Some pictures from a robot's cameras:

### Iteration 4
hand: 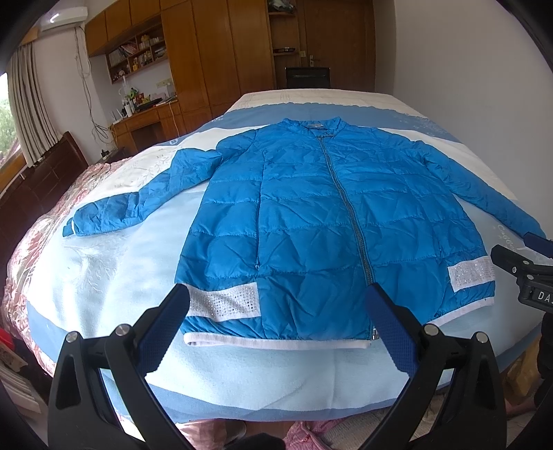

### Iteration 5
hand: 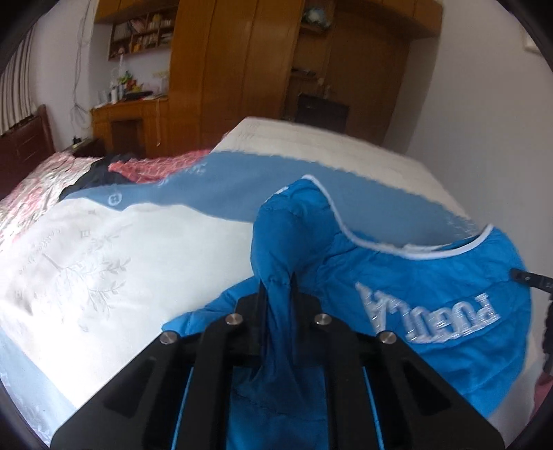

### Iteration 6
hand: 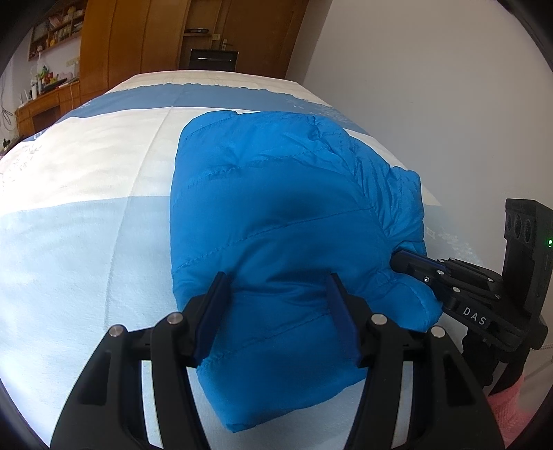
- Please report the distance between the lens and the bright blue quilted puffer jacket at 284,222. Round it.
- ~13 cm
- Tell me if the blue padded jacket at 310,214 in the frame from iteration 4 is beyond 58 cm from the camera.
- no
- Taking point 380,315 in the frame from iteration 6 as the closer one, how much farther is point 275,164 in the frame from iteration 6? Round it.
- ~9 cm
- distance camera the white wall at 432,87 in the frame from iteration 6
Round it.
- ~67 cm
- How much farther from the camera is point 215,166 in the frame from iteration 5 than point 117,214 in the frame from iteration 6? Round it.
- 27 cm
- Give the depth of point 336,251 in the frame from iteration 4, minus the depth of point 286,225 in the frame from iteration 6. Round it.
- 11 cm
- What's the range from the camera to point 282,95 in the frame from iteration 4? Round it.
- ~100 cm
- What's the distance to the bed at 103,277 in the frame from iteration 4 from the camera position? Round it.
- ~26 cm
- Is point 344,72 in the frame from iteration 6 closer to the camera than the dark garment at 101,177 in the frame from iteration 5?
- no
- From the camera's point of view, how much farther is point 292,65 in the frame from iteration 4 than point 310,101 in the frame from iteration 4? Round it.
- ~96 cm
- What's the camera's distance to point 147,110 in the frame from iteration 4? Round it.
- ~182 cm
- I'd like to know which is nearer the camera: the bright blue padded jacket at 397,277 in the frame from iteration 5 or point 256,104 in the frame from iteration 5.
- the bright blue padded jacket at 397,277 in the frame from iteration 5
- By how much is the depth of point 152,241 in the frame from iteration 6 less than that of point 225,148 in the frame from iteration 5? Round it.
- 38 cm
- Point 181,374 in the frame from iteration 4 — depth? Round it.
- ~16 cm
